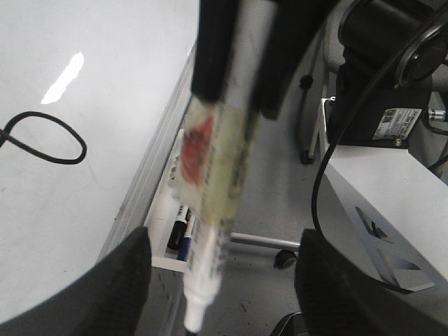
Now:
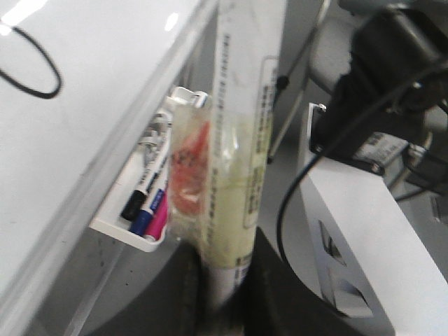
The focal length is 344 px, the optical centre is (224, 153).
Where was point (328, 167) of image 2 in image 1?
[351, 154]
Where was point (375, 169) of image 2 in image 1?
[398, 144]
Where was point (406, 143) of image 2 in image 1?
[421, 111]
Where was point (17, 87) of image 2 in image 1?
[50, 160]
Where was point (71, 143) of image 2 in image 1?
[104, 194]
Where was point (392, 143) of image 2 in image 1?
[407, 115]
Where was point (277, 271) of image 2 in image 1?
on the gripper
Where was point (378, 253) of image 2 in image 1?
[422, 223]
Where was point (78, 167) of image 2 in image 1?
[114, 212]
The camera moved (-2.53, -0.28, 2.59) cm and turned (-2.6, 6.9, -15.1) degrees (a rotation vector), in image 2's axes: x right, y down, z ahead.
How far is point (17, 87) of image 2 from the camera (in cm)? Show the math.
Same point in image 1: (50, 160)
Lens distortion: small
With the camera's turn undone = (50, 160) rotated by (2.6, -6.9, 15.1) degrees = (1, 90)
Shift in x = 1 − 17 = -16 px
Pixels from centre = 1 − 224 = -223 px
Depth = (focal length × move right − pixels from centre × move ahead) ÷ shift = (344 × (-2.53) − (-223) × 2.59) ÷ (-16) = (-870.32 − (-577.57)) ÷ (-16) = -292.75 ÷ (-16) = 18.3 cm
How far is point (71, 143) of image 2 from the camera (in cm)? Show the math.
Same point in image 1: (104, 194)
Lens distortion: small
With the camera's turn undone = (104, 194) rotated by (2.6, -6.9, 15.1) degrees = (51, 140)
Shift in x = 51 − 71 = -20 px
Pixels from centre = 51 − 224 = -173 px
Depth = (focal length × move right − pixels from centre × move ahead) ÷ shift = (344 × (-2.53) − (-173) × 2.59) ÷ (-20) = (-870.32 − (-448.07)) ÷ (-20) = -422.25 ÷ (-20) = 21.1 cm
